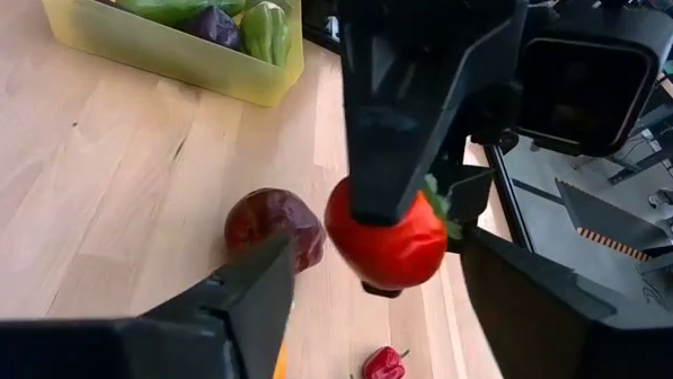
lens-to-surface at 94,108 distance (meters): 0.337
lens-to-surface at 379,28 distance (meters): 0.123
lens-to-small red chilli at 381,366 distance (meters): 0.321
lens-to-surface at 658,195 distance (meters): 3.375
